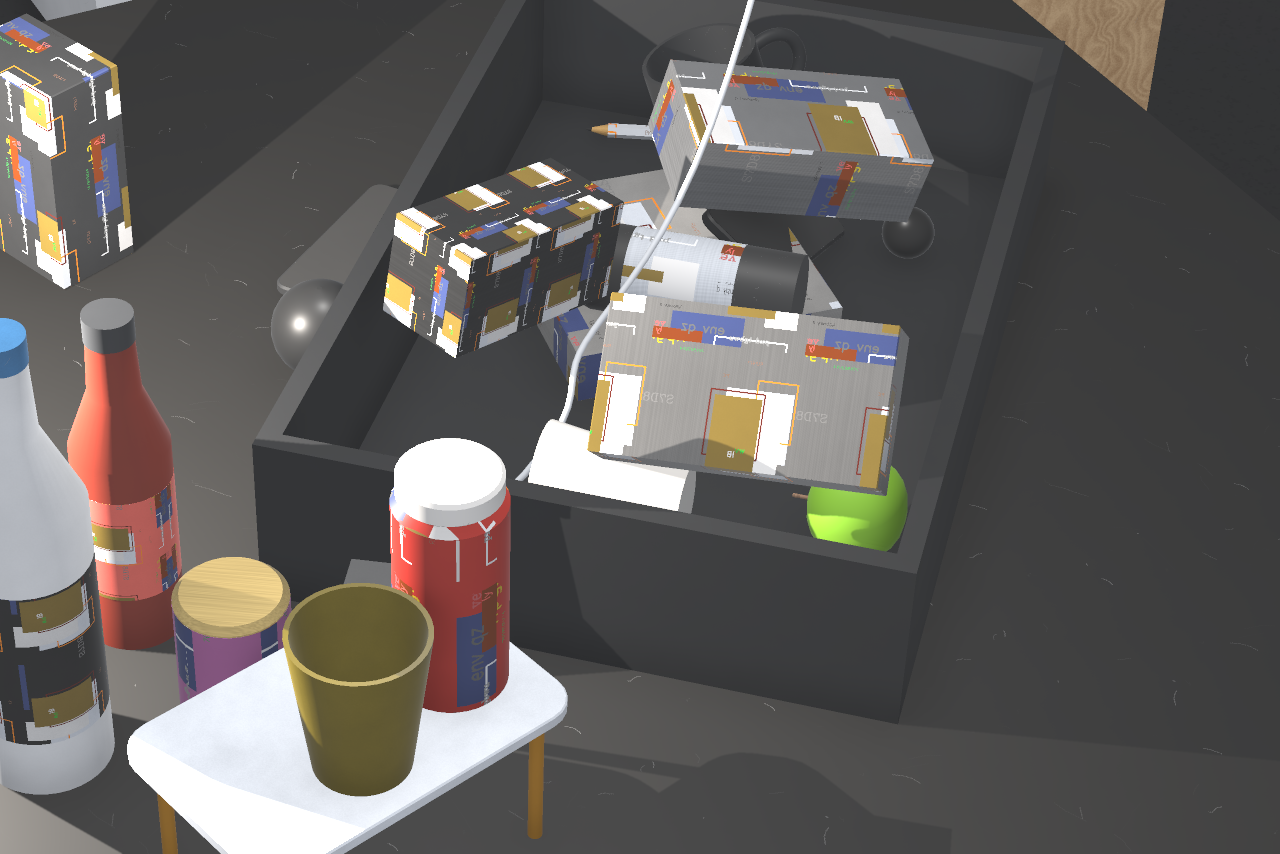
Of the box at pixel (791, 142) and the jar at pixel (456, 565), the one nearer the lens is the jar.
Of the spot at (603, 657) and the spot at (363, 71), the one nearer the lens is the spot at (603, 657).
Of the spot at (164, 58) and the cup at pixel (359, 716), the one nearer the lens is the cup at pixel (359, 716).
